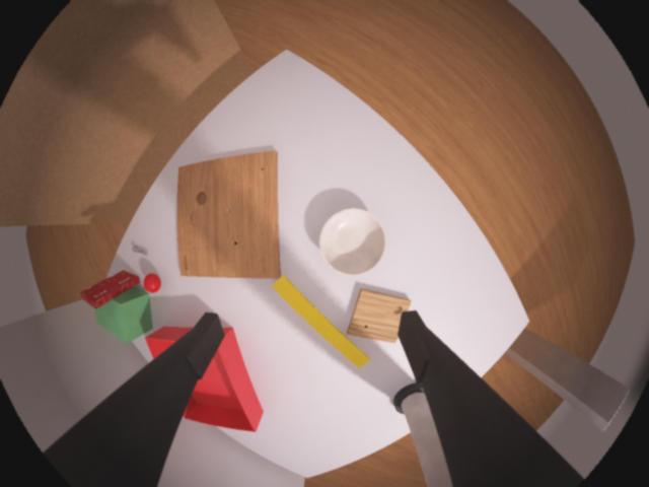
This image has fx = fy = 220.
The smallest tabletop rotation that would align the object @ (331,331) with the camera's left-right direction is 47 degrees.
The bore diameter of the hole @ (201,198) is 2.5cm.
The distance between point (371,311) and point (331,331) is 8.0cm.
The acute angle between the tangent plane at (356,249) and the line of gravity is 90 degrees.
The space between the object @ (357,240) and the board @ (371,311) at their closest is 3.3cm.
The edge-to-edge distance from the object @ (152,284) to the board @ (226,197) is 6.4cm.
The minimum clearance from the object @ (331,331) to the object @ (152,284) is 25.5cm.
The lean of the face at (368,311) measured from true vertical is 90 degrees.
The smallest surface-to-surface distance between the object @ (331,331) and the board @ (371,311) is 0.8cm.
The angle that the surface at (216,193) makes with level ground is 0 degrees.
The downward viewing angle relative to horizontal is 86 degrees.
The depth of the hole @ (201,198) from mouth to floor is 1.1cm.
